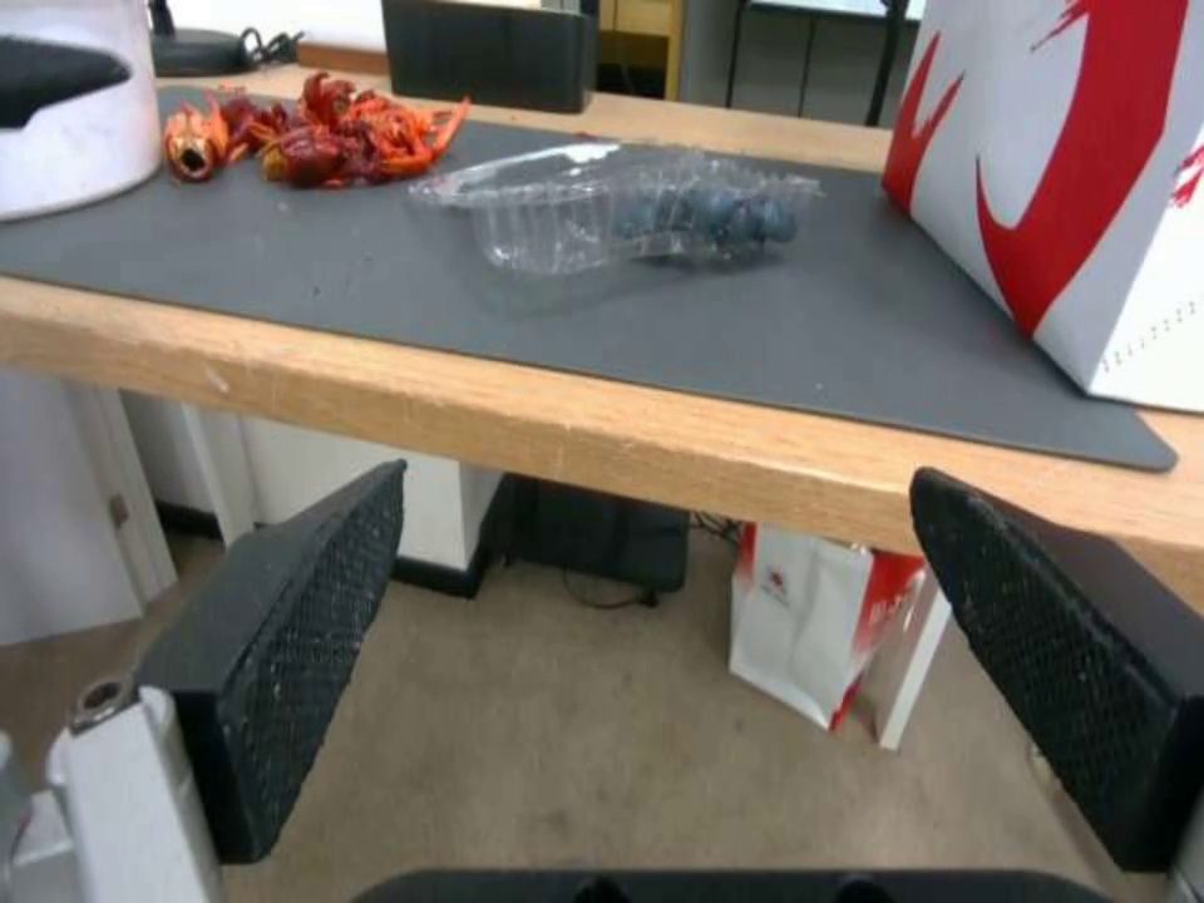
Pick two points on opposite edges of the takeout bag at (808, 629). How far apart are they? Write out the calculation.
True size ≈ 26.1 cm
Edges: (731, 614), (878, 643)
Size in the image = √((878 − 731)² + (643 − 614)²) = 150 px
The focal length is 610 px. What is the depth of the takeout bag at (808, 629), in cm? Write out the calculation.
Distance from the camera = focal length × true size / size in the image = 610 × 26.1 / 150 = 106.1 cm
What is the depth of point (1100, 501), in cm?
23.4
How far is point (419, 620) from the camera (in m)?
1.273
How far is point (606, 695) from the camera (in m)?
1.182
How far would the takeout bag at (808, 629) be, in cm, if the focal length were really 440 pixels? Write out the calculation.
Distance from the camera = focal length × true size / size in the image = 440 × 26.1 / 150 = 76.6 cm
